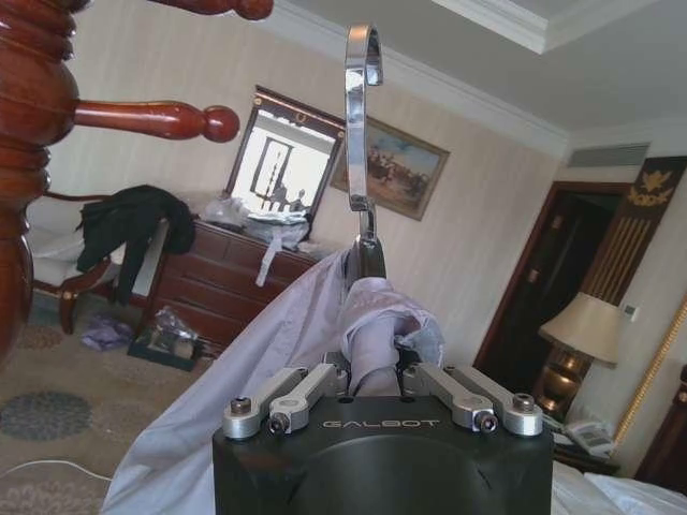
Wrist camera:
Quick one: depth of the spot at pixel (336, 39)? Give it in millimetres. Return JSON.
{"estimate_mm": 3178}
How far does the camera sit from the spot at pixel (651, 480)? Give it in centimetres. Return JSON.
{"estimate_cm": 200.8}
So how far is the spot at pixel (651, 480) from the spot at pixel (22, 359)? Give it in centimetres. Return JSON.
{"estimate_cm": 320.3}
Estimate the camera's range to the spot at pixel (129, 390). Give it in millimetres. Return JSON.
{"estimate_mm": 2277}
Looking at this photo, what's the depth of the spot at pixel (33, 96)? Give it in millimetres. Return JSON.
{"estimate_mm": 273}
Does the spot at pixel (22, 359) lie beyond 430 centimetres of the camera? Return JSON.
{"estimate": false}
